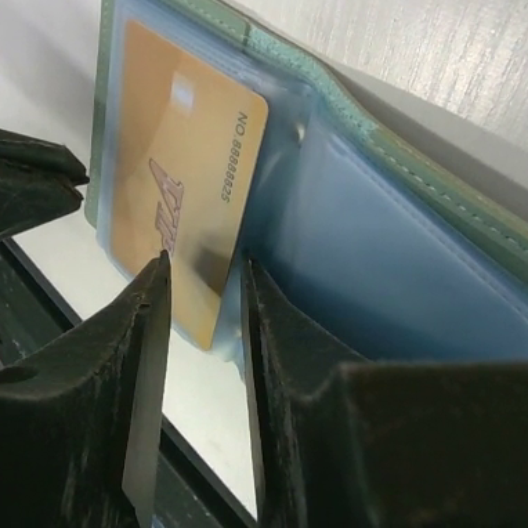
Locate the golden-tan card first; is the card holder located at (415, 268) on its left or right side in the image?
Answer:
right
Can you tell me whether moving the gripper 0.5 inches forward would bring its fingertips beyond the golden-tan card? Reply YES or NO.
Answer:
NO
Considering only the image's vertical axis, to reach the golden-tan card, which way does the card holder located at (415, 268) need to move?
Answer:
up
